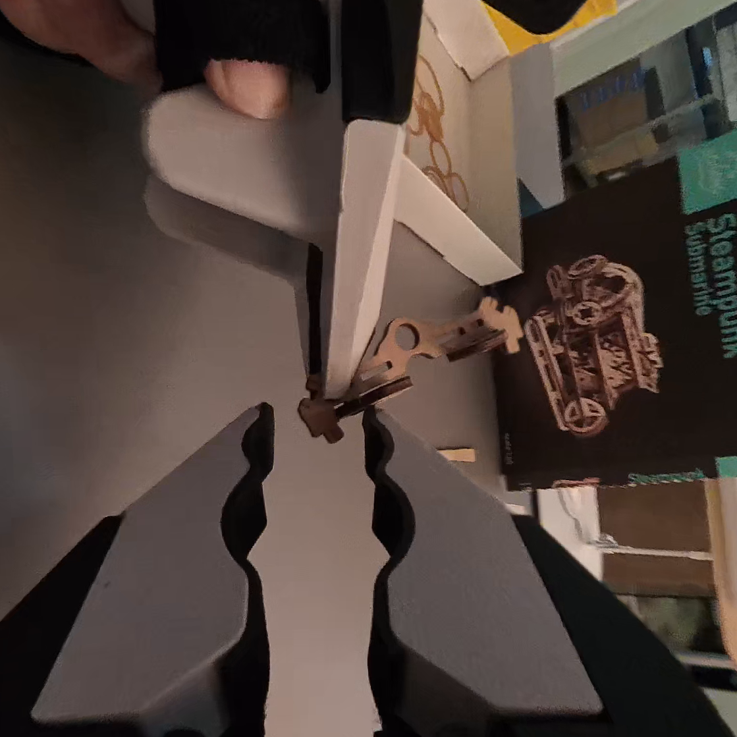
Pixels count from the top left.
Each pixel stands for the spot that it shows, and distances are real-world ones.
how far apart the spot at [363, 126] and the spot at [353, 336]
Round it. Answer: 5 centimetres
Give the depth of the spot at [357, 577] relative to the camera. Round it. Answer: Roughly 24 centimetres.
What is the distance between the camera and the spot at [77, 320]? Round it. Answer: About 16 centimetres.
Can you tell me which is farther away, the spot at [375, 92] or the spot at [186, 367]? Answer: The spot at [186, 367], I'd say.
